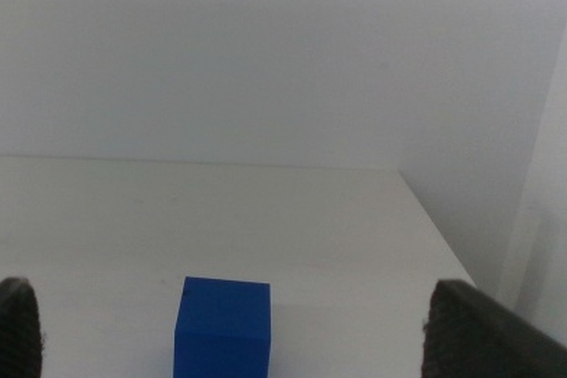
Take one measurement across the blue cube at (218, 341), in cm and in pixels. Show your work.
Real size: about 4.8 cm
Edges: (175, 340), (270, 343)
Size in the image = sqrt((270 - 175)^2 + (343 - 340)^2) = 95 px
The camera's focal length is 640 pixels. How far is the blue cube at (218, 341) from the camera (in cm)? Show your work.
Depth = focal length * real size / size in the image = 640 * 4.8 / 95 = 32.3 cm
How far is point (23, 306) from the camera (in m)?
0.107
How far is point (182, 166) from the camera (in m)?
0.661
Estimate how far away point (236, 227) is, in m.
0.545
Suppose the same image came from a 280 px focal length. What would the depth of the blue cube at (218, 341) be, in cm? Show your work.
Depth = focal length * real size / size in the image = 280 * 4.8 / 95 = 14.1 cm
